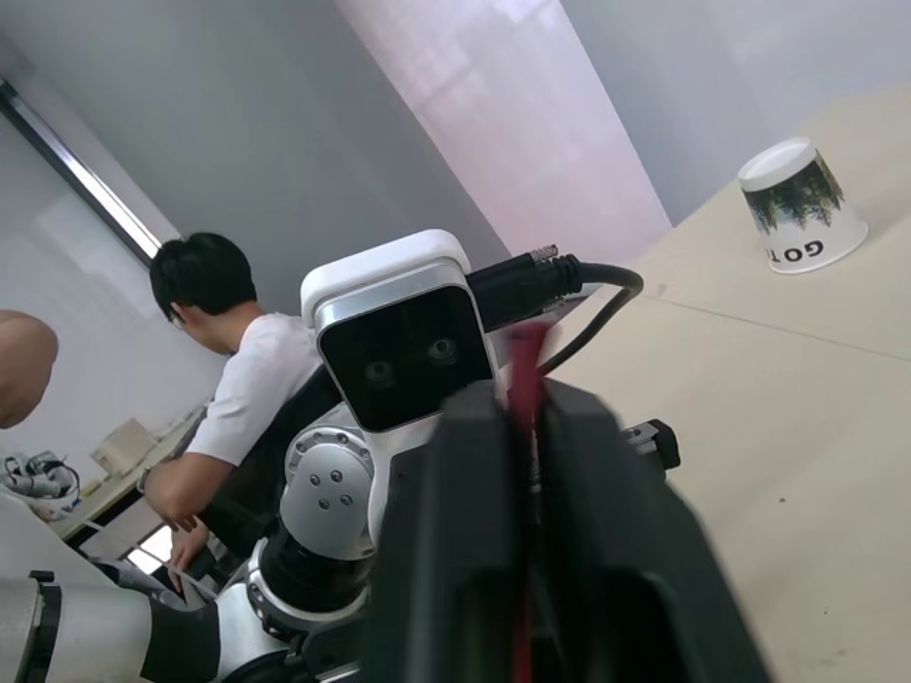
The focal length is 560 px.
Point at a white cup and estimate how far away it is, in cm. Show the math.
Pixel: (804, 219)
Opposite edges: (770, 148), (828, 264)
Size in the image = √((828 - 770)² + (264 - 148)²) = 130 px
Real size ≈ 10.7 cm
Depth = focal length × real size / size in the image = 560 × 10.7 / 130 = 46.1 cm
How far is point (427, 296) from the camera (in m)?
0.14
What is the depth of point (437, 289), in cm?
14.1
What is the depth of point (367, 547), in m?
0.26
